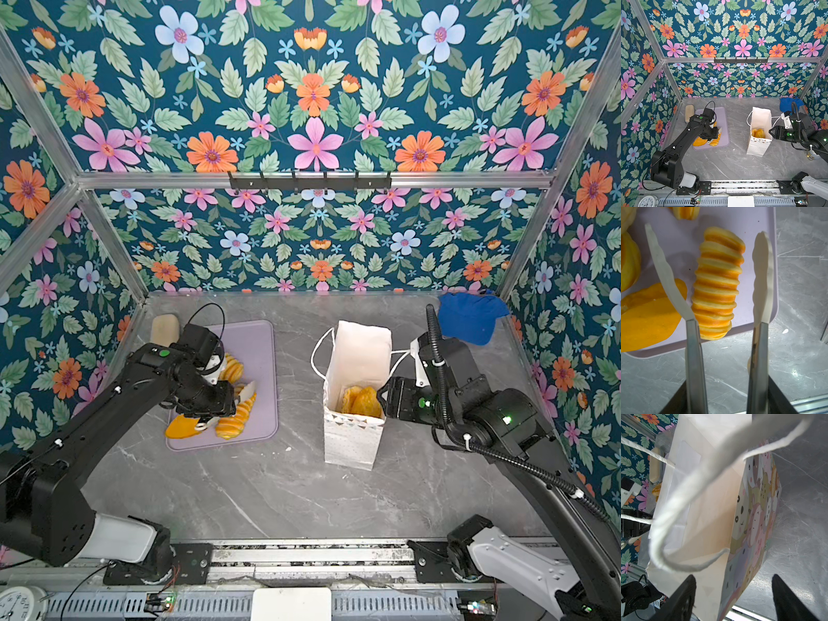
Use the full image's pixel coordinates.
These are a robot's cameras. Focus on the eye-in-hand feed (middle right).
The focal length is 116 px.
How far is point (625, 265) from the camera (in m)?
0.11
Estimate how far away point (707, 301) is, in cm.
15.3
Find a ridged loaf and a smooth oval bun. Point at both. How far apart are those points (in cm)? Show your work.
Ridged loaf: pixel (717, 283), depth ≈ 14.9 cm
Smooth oval bun: pixel (642, 321), depth ≈ 13.5 cm
Offset across the image ≈ 9.7 cm
Depth offset = 14.9 − 13.5 = 1.4 cm
Total distance = √(offset across the image² + depth offset²) = √(9.7² + 1.4²) = 9.8 cm
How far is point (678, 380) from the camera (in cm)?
23.0
